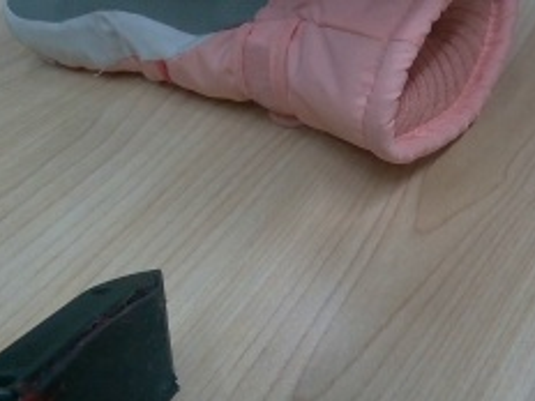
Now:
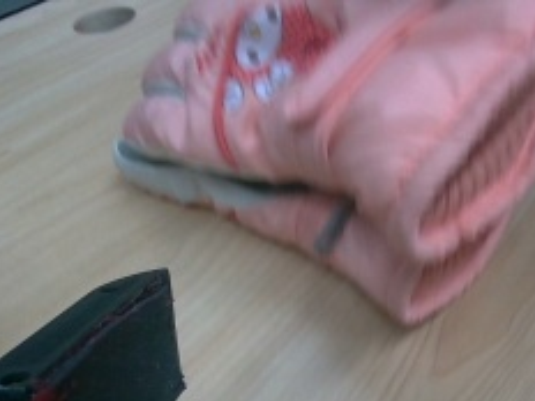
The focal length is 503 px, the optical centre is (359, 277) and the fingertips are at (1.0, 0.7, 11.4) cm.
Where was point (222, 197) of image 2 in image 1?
[148, 46]
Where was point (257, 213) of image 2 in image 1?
[193, 57]
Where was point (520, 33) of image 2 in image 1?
out of view
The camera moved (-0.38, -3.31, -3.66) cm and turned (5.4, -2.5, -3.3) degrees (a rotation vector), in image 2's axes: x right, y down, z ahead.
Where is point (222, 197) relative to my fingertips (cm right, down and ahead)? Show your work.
Match in image 1: (148, 46)
Lens distortion: small
With the camera's turn undone = (148, 46) rotated by (-5.4, 2.5, 3.3) degrees = (192, 94)
Parallax in y = 94 - 197 = -103 px
Pixels from centre = 94 - 277 = -183 px
Depth = (focal length * move down - pixels from centre * move ahead) / parallax = (503 * (-3.31) - (-183) * (-3.66)) / (-103) = (-1664.93 - 669.78) / (-103) = -2334.71 / (-103) = 22.7 cm
Right of the camera = (x - centre x) * depth / focal length = (222 - 359) * 22.7 / 503 = -6.2 cm
Down from the camera = (y - centre y) * depth / focal length = (197 - 277) * 22.7 / 503 = -3.6 cm
Offset = (right, down, depth) - fingertips = (-6.2, -3.6, 22.7) - (1.0, 0.7, 11.4) = (-7.2, -4.3, 11.3) cm
Between the fingers? no
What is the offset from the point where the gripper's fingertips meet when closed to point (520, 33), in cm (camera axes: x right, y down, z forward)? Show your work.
Match in image 1: out of view, so can't triangulate
Depth: about 15.9 cm
Right of the camera = (x - centre x) * depth / focal length = (520 - 359) * 15.9 / 503 = 5.1 cm
Down from the camera = (y - centre y) * depth / focal length = (33 - 277) * 15.9 / 503 = -7.7 cm
Offset = (right, down, depth) - fingertips = (5.1, -7.7, 15.9) - (1.0, 0.7, 11.4) = (4.1, -8.4, 4.5) cm
Between the fingers? no
